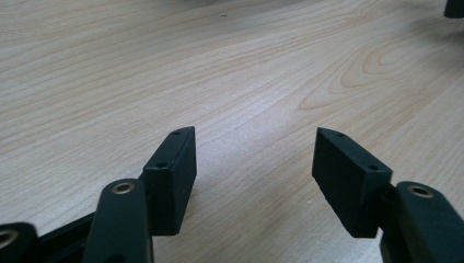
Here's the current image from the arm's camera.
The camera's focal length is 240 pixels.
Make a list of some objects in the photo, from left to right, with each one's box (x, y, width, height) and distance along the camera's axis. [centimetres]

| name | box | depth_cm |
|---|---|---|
| black object | [0, 127, 197, 136] | 6.6 |
| black object | [312, 128, 152, 135] | 6.1 |

